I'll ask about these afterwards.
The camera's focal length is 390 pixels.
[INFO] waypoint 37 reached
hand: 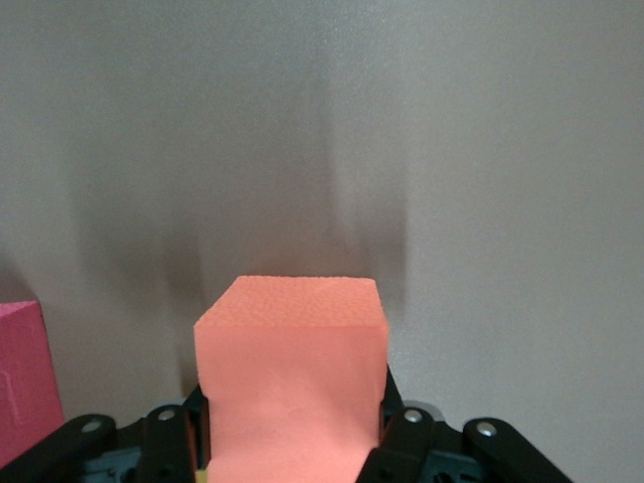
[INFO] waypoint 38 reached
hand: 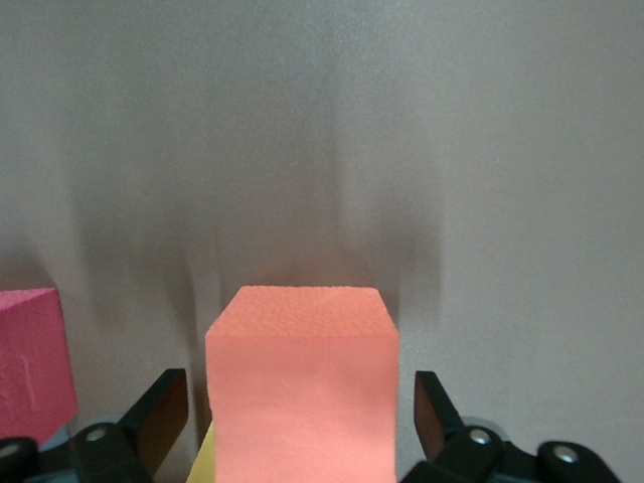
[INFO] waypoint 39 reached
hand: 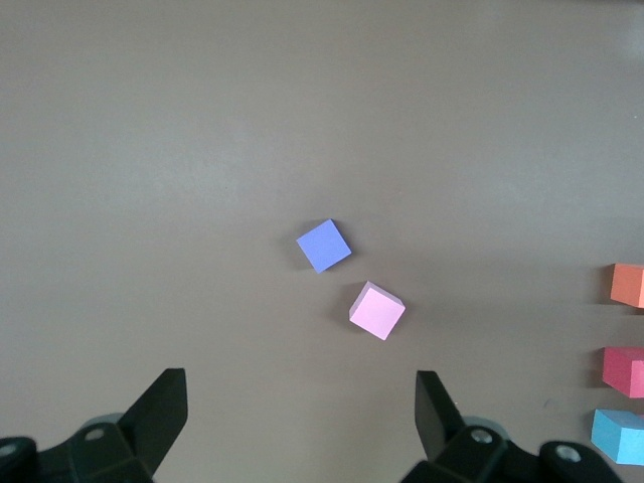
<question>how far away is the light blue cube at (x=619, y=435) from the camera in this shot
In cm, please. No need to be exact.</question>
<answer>About 61 cm.</answer>
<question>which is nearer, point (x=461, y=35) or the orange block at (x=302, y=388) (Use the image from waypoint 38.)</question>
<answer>Pretty sure it's the orange block at (x=302, y=388).</answer>
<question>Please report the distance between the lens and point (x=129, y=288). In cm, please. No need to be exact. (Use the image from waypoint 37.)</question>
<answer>Roughly 17 cm from the viewpoint.</answer>
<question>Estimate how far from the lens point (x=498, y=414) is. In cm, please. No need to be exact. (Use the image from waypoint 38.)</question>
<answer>I'd estimate 19 cm.</answer>
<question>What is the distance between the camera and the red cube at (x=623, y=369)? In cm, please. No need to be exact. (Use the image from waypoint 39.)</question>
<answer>Looks like 61 cm.</answer>
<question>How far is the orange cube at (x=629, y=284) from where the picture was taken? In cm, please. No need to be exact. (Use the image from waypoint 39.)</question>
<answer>Somewhere near 61 cm.</answer>
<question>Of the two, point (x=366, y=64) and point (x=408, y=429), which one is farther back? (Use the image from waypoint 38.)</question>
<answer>point (x=408, y=429)</answer>
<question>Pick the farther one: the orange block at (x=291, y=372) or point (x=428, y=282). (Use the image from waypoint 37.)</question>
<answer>Point (x=428, y=282) lies farther out.</answer>
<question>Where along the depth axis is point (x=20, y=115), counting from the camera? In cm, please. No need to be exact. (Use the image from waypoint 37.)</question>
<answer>About 16 cm from the camera.</answer>
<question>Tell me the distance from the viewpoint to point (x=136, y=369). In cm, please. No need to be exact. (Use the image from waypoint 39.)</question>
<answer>Roughly 66 cm from the viewpoint.</answer>
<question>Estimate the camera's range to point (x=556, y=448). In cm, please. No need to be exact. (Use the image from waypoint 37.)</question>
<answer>19 cm from the camera.</answer>
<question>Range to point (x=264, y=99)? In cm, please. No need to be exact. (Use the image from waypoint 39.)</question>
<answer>Looks like 62 cm.</answer>
